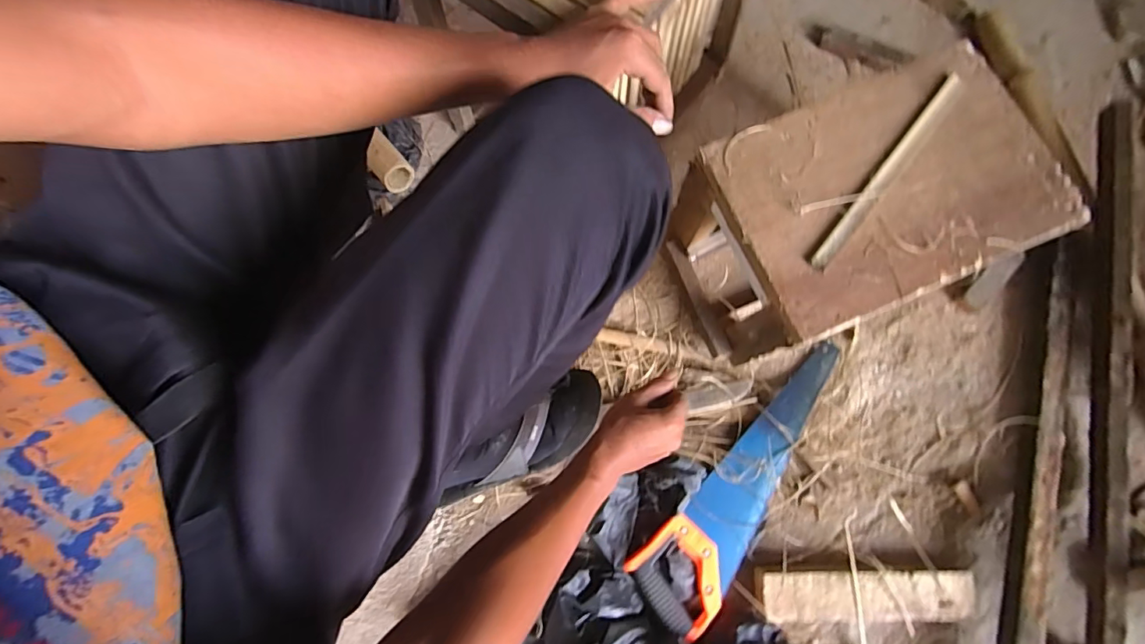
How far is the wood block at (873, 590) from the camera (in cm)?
62.8
